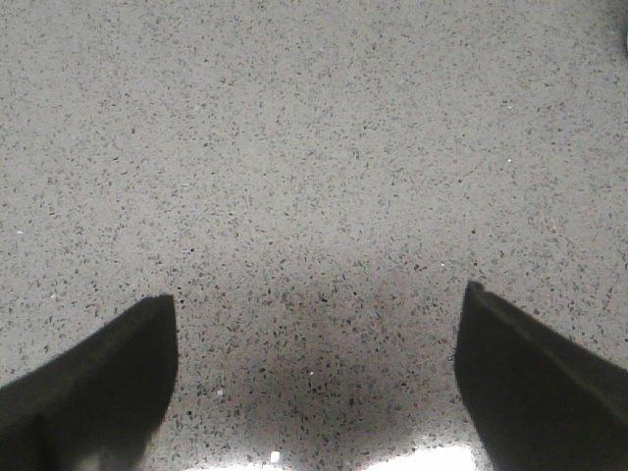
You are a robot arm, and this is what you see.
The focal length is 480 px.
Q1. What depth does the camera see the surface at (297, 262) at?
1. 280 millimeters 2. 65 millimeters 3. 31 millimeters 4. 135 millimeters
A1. 1.

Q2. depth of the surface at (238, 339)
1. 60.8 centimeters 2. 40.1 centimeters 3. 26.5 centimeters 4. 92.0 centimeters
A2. 3.

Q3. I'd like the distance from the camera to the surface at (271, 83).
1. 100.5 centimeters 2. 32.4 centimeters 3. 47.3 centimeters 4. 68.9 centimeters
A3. 2.

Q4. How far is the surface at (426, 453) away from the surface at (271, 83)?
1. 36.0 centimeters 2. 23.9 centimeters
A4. 2.

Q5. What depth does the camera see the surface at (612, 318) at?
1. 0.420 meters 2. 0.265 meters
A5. 2.

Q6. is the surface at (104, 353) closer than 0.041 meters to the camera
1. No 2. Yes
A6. 1.

